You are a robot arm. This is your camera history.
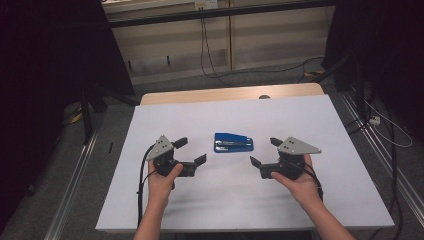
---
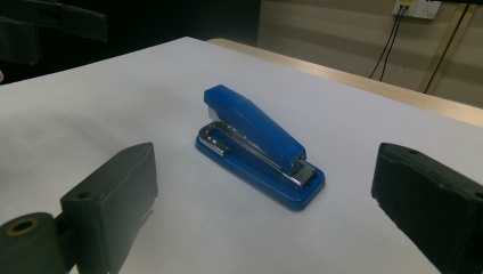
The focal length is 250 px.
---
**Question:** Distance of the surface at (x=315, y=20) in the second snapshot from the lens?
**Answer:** 136.2 centimeters

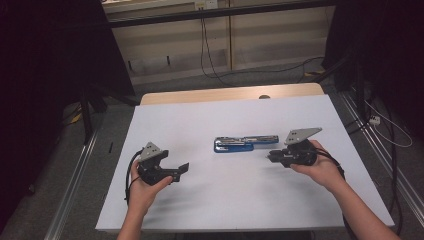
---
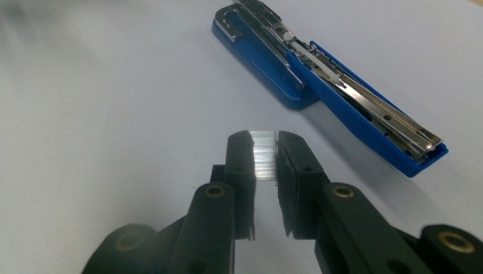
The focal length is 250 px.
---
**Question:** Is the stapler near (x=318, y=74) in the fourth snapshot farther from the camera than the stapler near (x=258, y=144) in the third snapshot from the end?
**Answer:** No

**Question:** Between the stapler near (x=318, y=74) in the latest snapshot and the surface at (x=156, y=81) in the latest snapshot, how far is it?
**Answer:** 13.2 centimeters

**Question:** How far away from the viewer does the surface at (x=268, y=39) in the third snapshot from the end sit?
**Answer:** 158.0 centimeters

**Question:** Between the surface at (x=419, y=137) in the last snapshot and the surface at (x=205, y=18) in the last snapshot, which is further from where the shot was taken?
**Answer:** The surface at (x=205, y=18) in the last snapshot

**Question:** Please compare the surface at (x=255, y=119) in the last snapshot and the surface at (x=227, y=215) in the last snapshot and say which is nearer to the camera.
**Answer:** The surface at (x=227, y=215) in the last snapshot

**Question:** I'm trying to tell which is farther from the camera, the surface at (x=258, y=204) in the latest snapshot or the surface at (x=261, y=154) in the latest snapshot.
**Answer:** The surface at (x=258, y=204) in the latest snapshot

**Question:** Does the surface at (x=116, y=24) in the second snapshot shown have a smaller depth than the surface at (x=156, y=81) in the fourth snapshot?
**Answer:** No

